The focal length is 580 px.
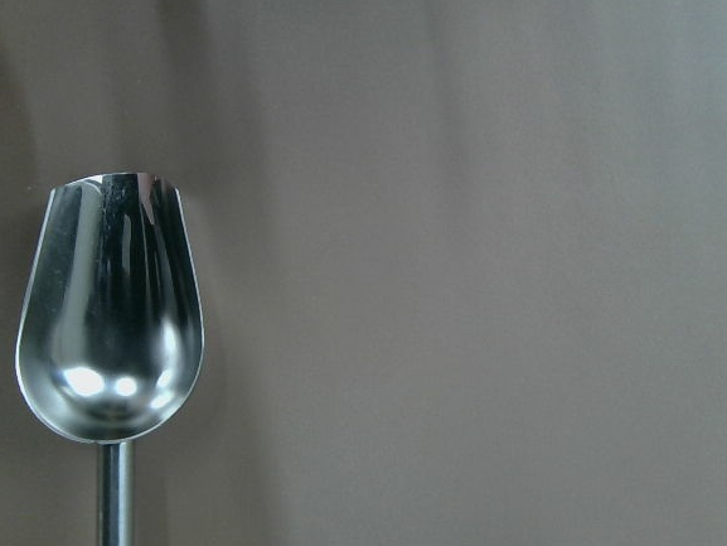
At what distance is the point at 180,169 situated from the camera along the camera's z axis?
34.8 cm

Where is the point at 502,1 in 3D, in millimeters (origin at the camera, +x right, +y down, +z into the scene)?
(83, -162, 348)

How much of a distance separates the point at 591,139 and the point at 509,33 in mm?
81

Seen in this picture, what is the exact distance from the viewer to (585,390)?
361mm

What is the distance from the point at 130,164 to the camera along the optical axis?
1.137 ft

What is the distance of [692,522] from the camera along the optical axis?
366mm

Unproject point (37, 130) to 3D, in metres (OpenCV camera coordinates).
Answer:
(-0.193, -0.084, 0.343)

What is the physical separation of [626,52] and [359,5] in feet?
0.536

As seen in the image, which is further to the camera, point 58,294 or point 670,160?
point 670,160

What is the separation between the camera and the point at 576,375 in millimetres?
360

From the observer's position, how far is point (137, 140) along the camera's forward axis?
34.6 cm

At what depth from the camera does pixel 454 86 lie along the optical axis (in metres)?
0.350

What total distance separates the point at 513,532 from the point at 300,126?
28.2 centimetres

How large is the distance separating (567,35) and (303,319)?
9.19 inches

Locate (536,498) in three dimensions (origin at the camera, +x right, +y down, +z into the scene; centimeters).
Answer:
(10.7, 14.1, 36.3)

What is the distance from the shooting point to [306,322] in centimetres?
35.4

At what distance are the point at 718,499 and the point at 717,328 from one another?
109 mm

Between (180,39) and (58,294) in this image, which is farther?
(180,39)

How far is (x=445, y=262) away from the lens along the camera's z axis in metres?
0.354

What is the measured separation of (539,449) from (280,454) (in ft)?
0.526
